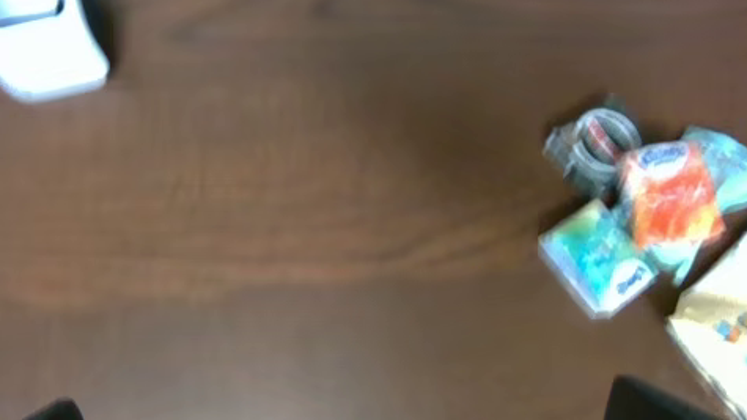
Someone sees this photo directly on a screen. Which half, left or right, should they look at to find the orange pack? right
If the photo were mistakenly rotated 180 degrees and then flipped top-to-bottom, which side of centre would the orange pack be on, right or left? left
